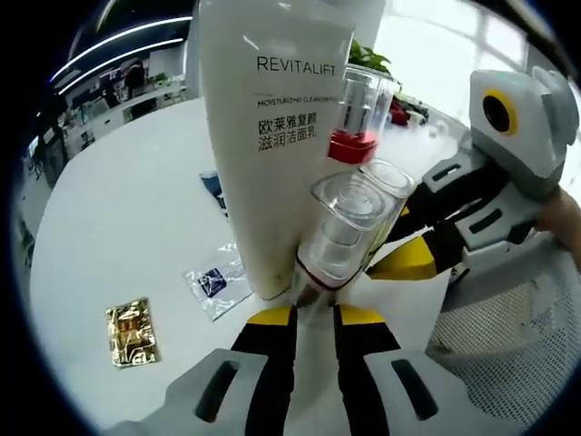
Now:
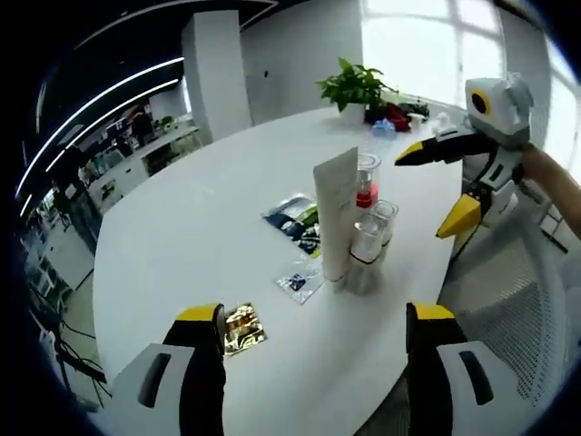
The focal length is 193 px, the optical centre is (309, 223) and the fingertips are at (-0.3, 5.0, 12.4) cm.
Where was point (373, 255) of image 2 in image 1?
[343, 274]
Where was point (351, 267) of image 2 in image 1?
[297, 284]
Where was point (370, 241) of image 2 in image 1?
[344, 241]
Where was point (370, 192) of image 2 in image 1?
[364, 136]
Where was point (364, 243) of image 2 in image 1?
[327, 245]
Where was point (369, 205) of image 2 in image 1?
[356, 163]
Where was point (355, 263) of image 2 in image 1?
[304, 280]
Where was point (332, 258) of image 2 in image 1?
[257, 260]
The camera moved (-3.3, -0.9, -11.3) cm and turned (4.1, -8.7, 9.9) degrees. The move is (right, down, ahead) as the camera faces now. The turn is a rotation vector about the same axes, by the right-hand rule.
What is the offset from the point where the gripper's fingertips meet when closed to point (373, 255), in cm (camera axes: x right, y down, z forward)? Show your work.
Match in image 1: (343, 274)
Lens distortion: small
Corrected for the turn = (343, 274) rotated by (-4.1, 8.7, -9.9) degrees = (385, 282)
Disparity in y = 282 - 255 = 27 px
Pixels from centre = 282 - 223 = 59 px
Depth = (focal length · move down - pixels from centre · move ahead) / disparity = (193 · (-0.9) - 59 · (-11.3)) / 27 = (-173.7 - (-666.7)) / 27 = 493 / 27 = 18.3 cm
Right of the camera ≈ 6.4 cm
Down from the camera ≈ 3.2 cm
Offset = (right, down, depth) - fingertips = (6.4, 3.2, 18.3) - (-0.3, 5.0, 12.4) = (6.7, -1.8, 5.9) cm
Between the fingers? no
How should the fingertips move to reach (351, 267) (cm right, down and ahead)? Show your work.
Match in image 1: (297, 284)
Lens distortion: small
Corrected for the turn = (297, 284) rotated by (-4.1, 8.7, -9.9) degrees = (339, 299)
Disparity in y = 299 - 267 = 32 px
Pixels from centre = 299 - 223 = 76 px
Depth = (focal length · move down - pixels from centre · move ahead) / disparity = (193 · (-0.9) - 76 · (-11.3)) / 32 = (-173.7 - (-858.8)) / 32 = 685.1 / 32 = 21.4 cm
Right of the camera ≈ 4.8 cm
Down from the camera ≈ 5.0 cm
Offset = (right, down, depth) - fingertips = (4.8, 5.0, 21.4) - (-0.3, 5.0, 12.4) = (5.1, 0.0, 9.0) cm
Between the fingers? no
